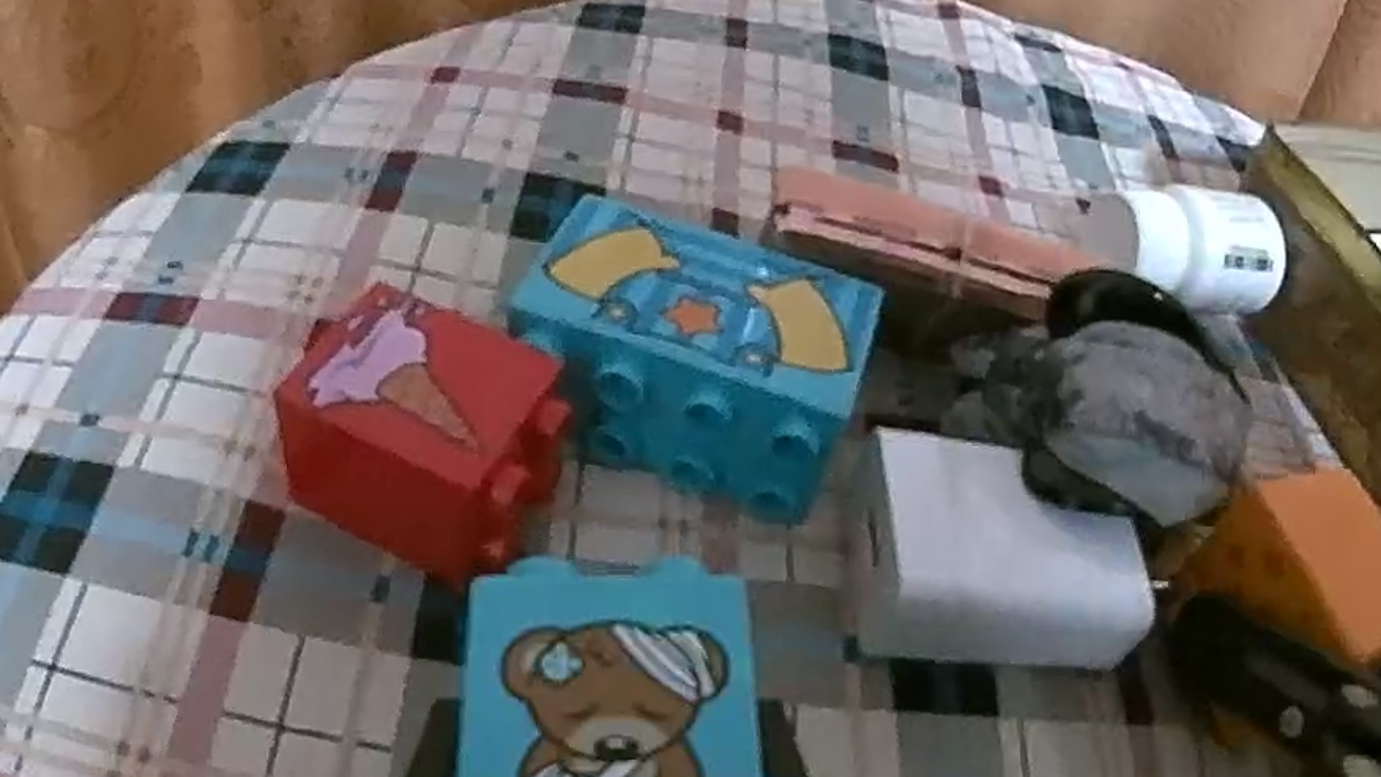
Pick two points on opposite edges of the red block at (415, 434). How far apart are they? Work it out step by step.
Actual size ≈ 4.2 cm
Edge pixels: (362, 538), (475, 322)
Apparent size = sqrt((475 - 362)^2 + (538 - 322)^2) = 244 px
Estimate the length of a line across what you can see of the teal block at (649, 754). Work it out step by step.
Actual size ≈ 3.0 cm
Edge pixels: (459, 754), (760, 754)
Apparent size = 760 - 459 = 301 px
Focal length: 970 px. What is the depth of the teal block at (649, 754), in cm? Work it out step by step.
Distance = focal length * actual size / apparent size = 970 * 3.0 / 301 = 9.7 cm
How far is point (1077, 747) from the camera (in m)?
0.156
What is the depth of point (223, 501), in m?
0.164
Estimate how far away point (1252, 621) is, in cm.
14.3
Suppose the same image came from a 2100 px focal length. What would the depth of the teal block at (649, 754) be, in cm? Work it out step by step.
Distance = focal length * actual size / apparent size = 2100 * 3.0 / 301 = 20.9 cm
